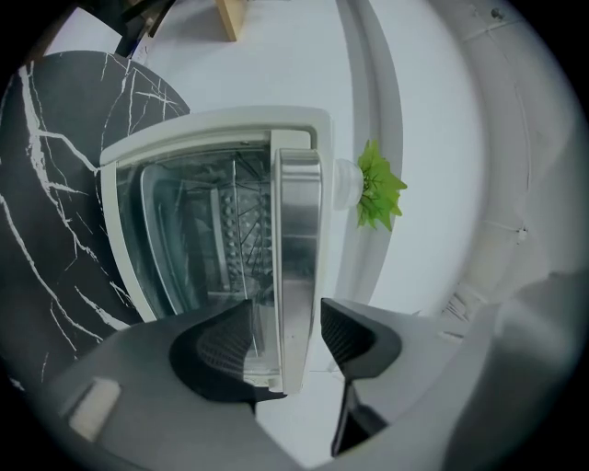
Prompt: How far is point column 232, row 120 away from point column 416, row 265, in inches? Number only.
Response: 41.4

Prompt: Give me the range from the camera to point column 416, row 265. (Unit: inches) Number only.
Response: 26.5

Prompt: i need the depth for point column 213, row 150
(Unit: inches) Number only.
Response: 4.0

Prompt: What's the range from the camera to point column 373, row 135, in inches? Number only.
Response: 22.1

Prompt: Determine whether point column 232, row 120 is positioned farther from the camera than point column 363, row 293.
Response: no

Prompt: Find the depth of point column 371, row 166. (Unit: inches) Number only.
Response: 5.4

